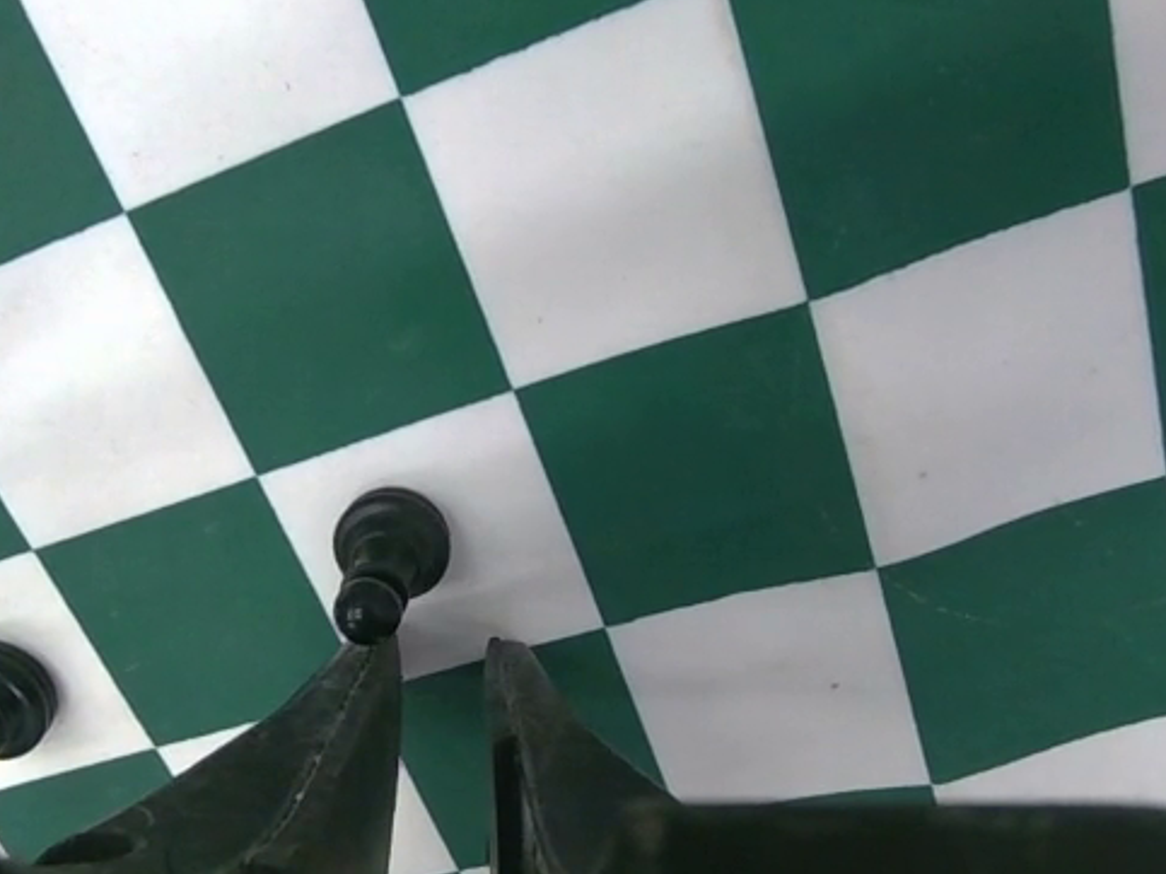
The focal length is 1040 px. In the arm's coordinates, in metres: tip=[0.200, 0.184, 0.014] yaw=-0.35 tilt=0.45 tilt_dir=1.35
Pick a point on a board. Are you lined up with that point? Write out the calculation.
Board: at (899, 305)
Going straight down, the gripper lands at: (439, 651)
Error right in the image: about 0.056 m
Error up in the image: about 0.050 m
Image right, in the arm's axes = (cos(yaw), sin(yaw)) = (cos(-0.35), sin(-0.35)) = (0.939, -0.343)
Image up, in the arm's axes = (-sin(yaw), cos(yaw)) = (0.343, 0.939)
Move = error right * image right + error up * image up = 0.056 * (0.939, -0.343) + 0.050 * (0.343, 0.939) = (0.070, 0.028) m
Goal = tip + move = (0.200, 0.184) + (0.070, 0.028) = (0.270, 0.212) m
Length of the move = sqrt(0.070^2 + 0.028^2) = 0.075 m
Lined up (within 0.02 m)? 0.075 >= 0.02, so no
